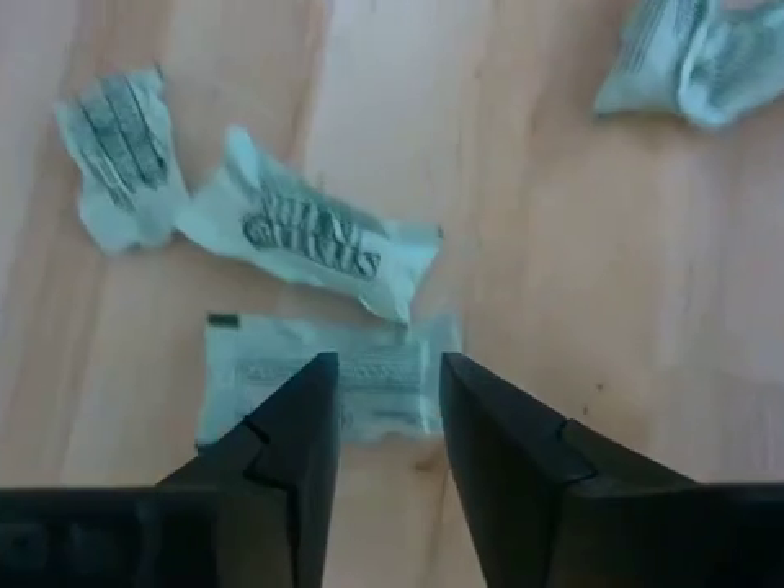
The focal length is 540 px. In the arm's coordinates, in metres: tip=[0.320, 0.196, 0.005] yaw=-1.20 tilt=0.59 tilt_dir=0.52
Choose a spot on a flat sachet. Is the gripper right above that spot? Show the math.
Flat sachet: at (384, 386)
Going straight down, the gripper lands at: (404, 383)
Error right in the picture ≈ -0.004 m
Error up in the picture ≈ 0.000 m
Picture right, in the arm's axes = (cos(yaw), sin(yaw)) = (cos(-1.20), sin(-1.20)) = (0.362, -0.932)
Picture up, in the arm's axes = (-sin(yaw), cos(yaw)) = (0.932, 0.362)
Move = error right × picture right + error up × picture up = -0.004 × (0.362, -0.932) + 0.000 × (0.932, 0.362) = (-0.001, 0.004) m
New position = tip + move = (0.320, 0.196) + (-0.001, 0.004) = (0.319, 0.200) m
Length of the move = √((-0.001)² + 0.004²) = 0.004 m
Lined up (within 0.02 m)? 0.004 < 0.02, so yes
